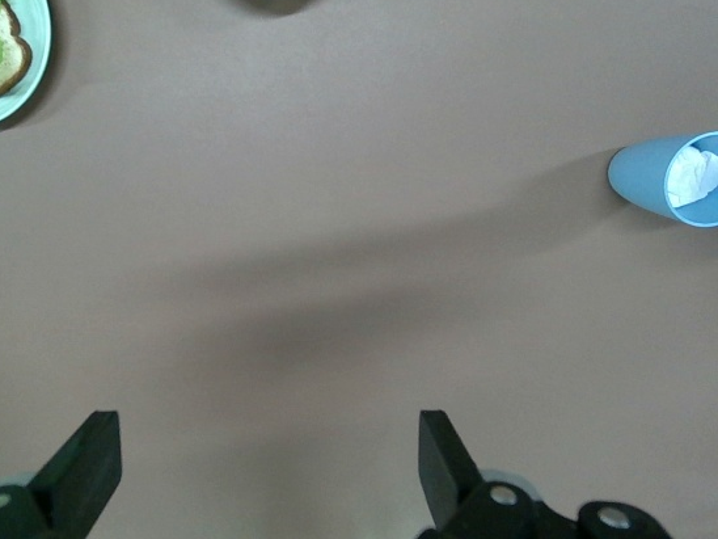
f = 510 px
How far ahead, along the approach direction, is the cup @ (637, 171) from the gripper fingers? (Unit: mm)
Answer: 303 mm
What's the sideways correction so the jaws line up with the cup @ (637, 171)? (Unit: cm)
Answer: Right 31 cm
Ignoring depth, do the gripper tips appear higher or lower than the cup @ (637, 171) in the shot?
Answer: Lower
